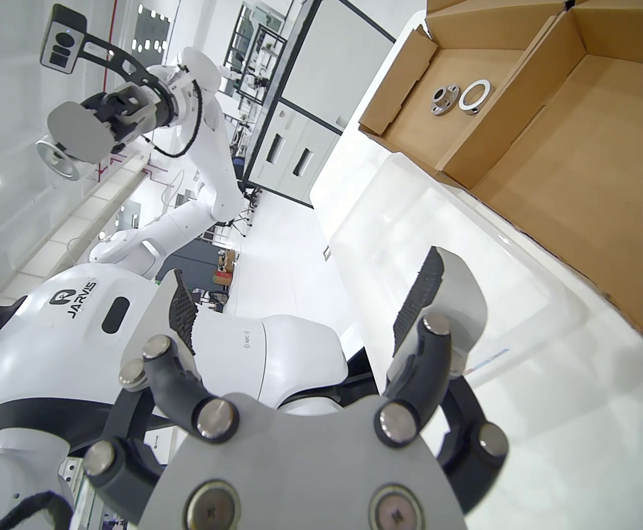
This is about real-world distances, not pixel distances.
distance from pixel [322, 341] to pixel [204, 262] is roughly 170.1 inches
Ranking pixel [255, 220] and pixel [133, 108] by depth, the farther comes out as pixel [255, 220].
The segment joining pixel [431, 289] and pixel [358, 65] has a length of 42.8 inches.
